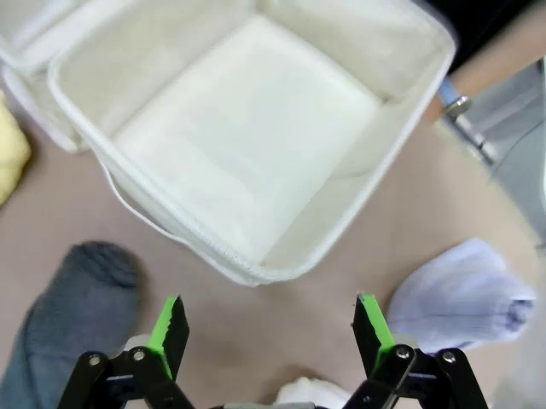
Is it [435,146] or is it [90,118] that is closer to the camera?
[90,118]

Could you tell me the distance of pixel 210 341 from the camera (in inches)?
10.49

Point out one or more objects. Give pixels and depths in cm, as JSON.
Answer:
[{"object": "light blue cone", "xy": [461, 294], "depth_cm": 18.4}]

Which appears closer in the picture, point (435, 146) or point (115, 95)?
point (115, 95)

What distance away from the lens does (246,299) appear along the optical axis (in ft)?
0.922

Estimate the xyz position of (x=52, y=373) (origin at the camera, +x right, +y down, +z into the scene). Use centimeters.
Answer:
(-16.8, 12.3, 16.7)

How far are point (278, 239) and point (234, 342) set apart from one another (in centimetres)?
10.7

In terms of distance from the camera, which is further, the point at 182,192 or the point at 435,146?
the point at 435,146

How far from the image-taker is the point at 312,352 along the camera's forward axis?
28.2cm

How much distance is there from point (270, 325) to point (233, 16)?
33.6 centimetres

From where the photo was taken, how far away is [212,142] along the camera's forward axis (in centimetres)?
30.2

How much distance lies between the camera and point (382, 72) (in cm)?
30.1

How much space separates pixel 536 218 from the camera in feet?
4.106

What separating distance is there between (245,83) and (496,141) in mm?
1687

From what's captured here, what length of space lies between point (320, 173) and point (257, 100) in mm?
104

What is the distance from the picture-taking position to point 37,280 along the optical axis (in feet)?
0.789

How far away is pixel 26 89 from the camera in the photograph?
0.821ft

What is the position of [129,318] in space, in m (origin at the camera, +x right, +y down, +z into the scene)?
(-0.109, 0.081, 0.206)
